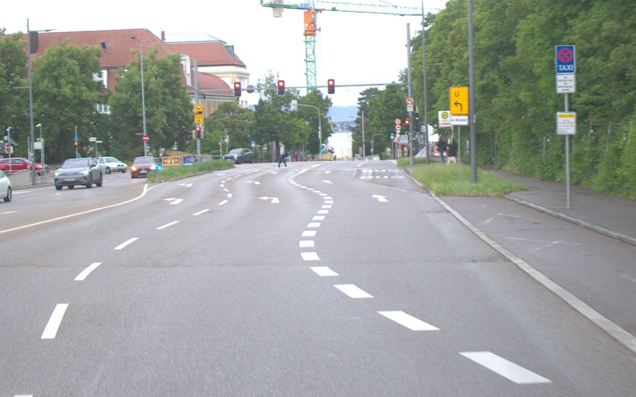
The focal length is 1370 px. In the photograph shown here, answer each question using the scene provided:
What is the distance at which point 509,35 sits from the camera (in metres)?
73.9

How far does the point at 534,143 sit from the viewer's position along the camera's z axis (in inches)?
2446

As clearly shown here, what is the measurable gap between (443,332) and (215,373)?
2.79m

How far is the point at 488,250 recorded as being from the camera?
2158 centimetres

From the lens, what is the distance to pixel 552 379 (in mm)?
9357

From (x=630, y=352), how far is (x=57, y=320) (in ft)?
18.0

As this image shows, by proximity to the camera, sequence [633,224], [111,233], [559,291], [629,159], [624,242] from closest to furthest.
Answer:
1. [559,291]
2. [624,242]
3. [633,224]
4. [111,233]
5. [629,159]

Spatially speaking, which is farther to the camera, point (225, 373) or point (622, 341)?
point (622, 341)

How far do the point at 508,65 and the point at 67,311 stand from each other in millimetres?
61750

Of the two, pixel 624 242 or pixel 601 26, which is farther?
pixel 601 26

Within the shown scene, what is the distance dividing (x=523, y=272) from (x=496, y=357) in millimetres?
7205

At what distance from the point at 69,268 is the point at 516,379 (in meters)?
10.7

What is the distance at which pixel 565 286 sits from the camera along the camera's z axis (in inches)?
604

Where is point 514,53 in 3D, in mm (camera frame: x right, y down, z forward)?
(10621, -7782, 73918)

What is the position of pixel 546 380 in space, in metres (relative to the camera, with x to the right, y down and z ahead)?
(1.55, 1.23, 9.36)

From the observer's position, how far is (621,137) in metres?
41.6

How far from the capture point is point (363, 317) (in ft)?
42.4

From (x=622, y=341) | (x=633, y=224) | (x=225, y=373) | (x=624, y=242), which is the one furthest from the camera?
(x=633, y=224)

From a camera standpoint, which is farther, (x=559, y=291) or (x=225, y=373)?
(x=559, y=291)

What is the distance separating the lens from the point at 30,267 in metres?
19.3

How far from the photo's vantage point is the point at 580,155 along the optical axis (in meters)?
49.8

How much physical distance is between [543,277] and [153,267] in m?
5.58

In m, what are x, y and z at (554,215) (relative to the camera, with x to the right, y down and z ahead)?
(5.14, 0.37, 29.81)
